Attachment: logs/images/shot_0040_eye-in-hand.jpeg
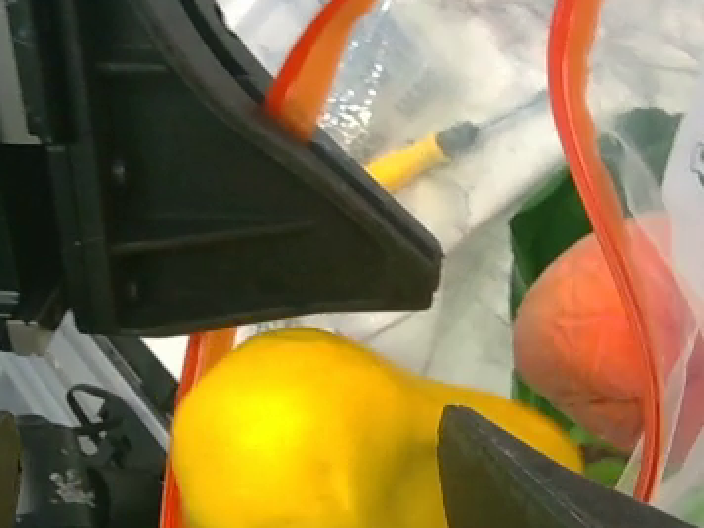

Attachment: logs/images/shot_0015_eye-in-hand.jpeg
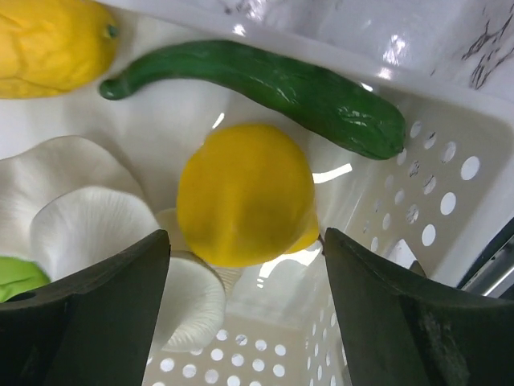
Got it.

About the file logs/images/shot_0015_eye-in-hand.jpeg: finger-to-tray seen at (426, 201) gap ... 7.9 cm
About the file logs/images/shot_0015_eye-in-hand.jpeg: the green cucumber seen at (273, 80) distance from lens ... 13.8 cm
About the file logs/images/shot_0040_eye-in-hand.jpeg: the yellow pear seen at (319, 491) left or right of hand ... right
